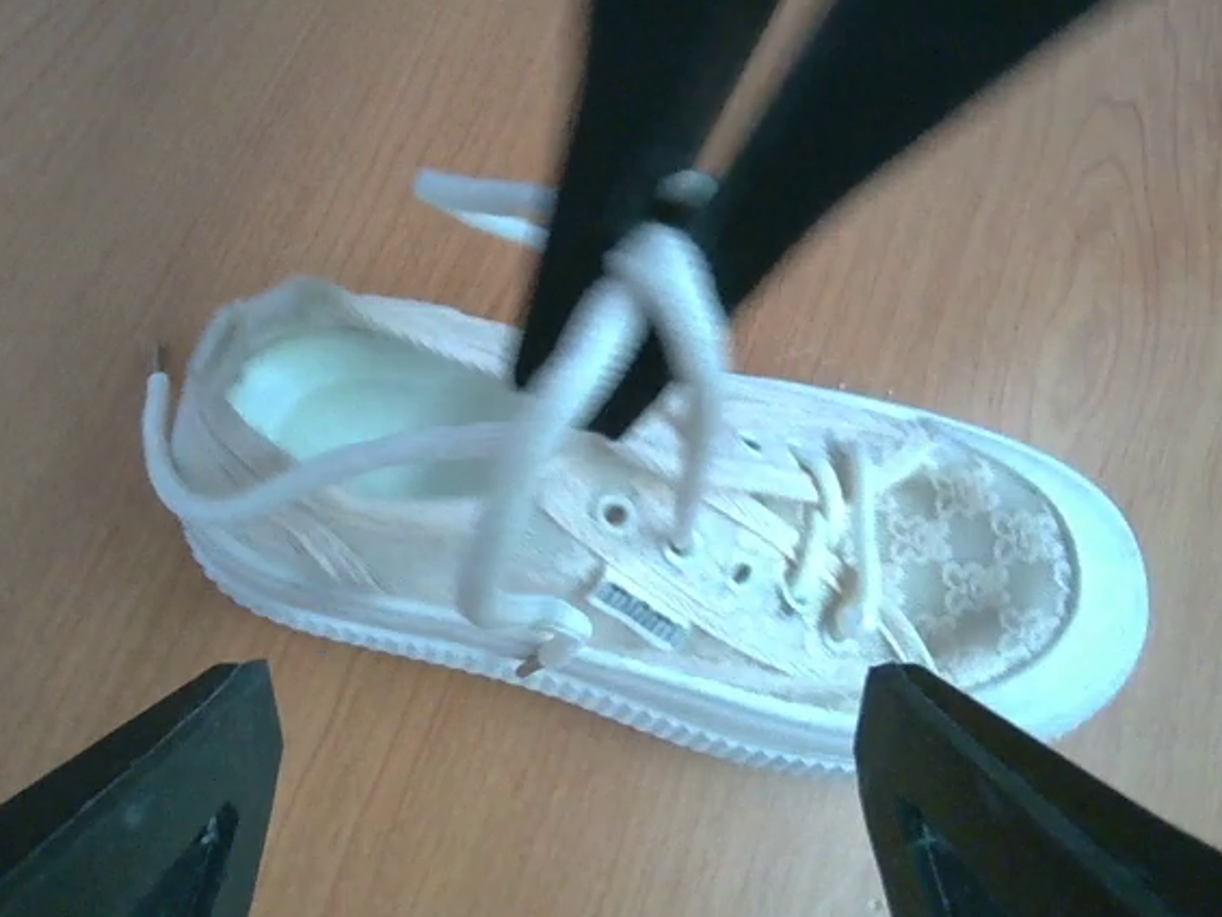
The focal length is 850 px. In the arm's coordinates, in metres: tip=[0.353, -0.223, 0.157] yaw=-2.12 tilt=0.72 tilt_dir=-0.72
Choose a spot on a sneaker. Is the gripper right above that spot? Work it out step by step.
Sneaker: pixel (704, 576)
Where the gripper would land: (494, 680)
Gap right in the image ≈ 0.041 m
Gap up in the image ≈ 0.024 m
Image right, in the arm's axes = (cos(yaw), sin(yaw)) = (cos(-2.12), sin(-2.12)) = (-0.522, -0.853)
Image up, in the arm's axes = (-sin(yaw), cos(yaw)) = (0.853, -0.522)
Move = gap right × image right + gap up × image up = 0.041 × (-0.522, -0.853) + 0.024 × (0.853, -0.522) = (-0.001, -0.048) m
Goal = tip + move = (0.353, -0.223) + (-0.001, -0.048) = (0.352, -0.271) m
Length of the move = √((-0.001)² + (-0.048)²) = 0.048 m
Lined up (within 0.02 m)? 0.048 ≥ 0.02, so no
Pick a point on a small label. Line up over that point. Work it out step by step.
Small label: pixel (611, 597)
Where the gripper would land: (494, 680)
Gap right in the image ≈ 0.021 m
Gap up in the image ≈ 0.019 m
Image right, in the arm's axes = (cos(yaw), sin(yaw)) = (cos(-2.12), sin(-2.12)) = (-0.522, -0.853)
Image up, in the arm's axes = (-sin(yaw), cos(yaw)) = (0.853, -0.522)
Move = gap right × image right + gap up × image up = 0.021 × (-0.522, -0.853) + 0.019 × (0.853, -0.522) = (0.005, -0.028) m
Goal = tip + move = (0.353, -0.223) + (0.005, -0.028) = (0.358, -0.251) m
Length of the move = √(0.005² + (-0.028)²) = 0.028 m
Lined up before moving (within 0.02 m)? 0.028 ≥ 0.02, so no
